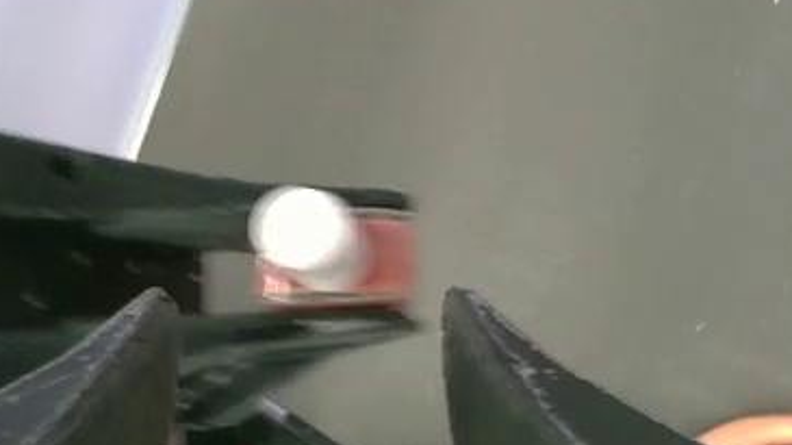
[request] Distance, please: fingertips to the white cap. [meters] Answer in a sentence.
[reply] It's 0.025 m.
